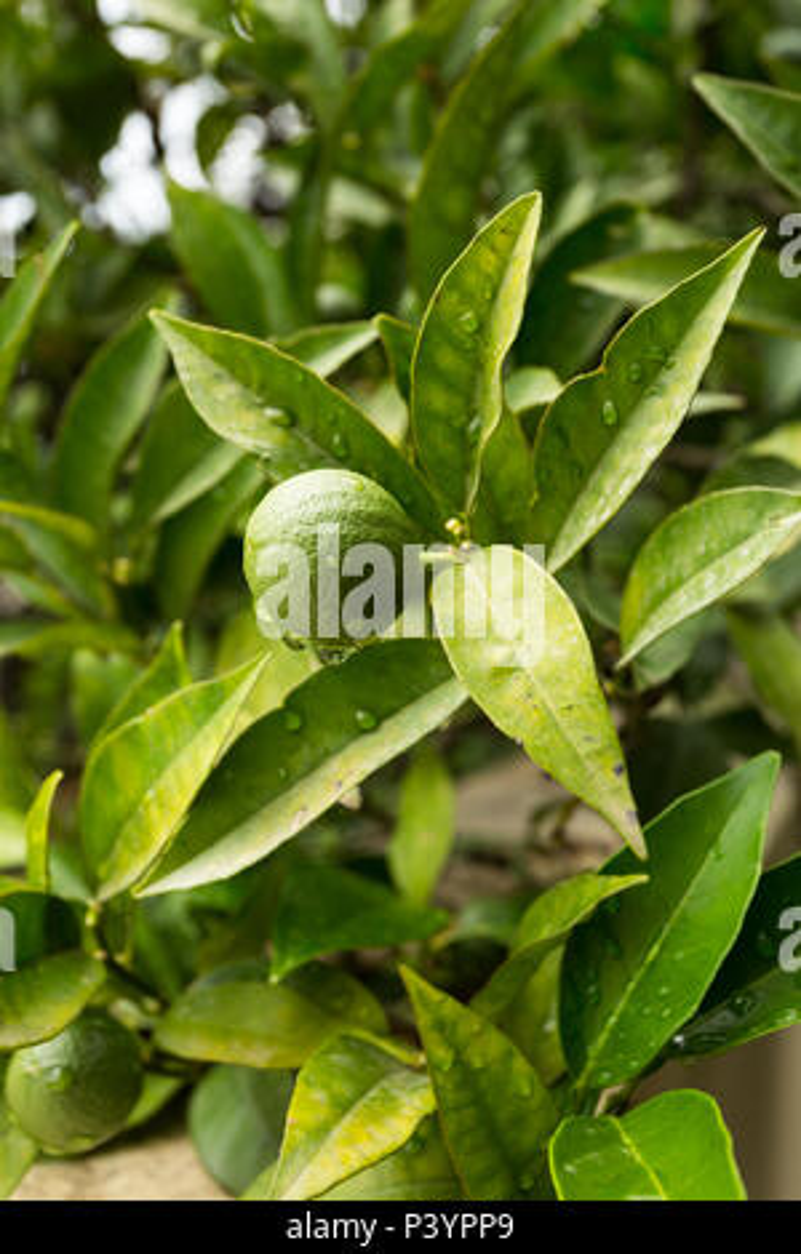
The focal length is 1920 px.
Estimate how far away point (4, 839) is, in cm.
44.8
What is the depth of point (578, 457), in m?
0.384
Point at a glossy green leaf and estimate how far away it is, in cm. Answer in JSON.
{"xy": [628, 406], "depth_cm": 37.8}
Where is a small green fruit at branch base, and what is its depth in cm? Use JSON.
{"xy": [329, 558], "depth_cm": 35.4}
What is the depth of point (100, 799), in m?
0.409
